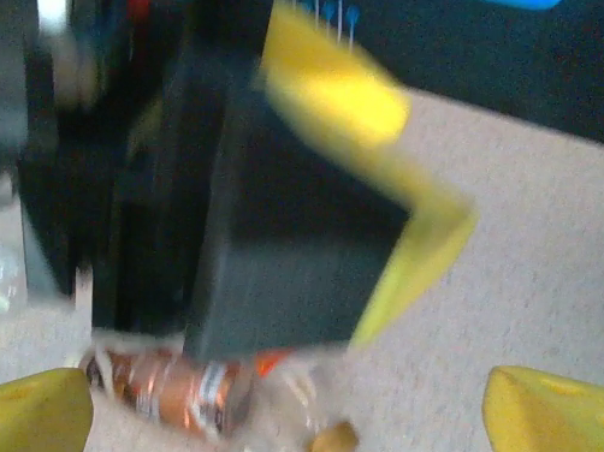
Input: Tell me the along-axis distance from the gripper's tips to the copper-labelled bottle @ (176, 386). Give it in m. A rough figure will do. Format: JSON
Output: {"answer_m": 0.19}
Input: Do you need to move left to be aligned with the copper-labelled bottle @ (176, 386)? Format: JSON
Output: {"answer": true}
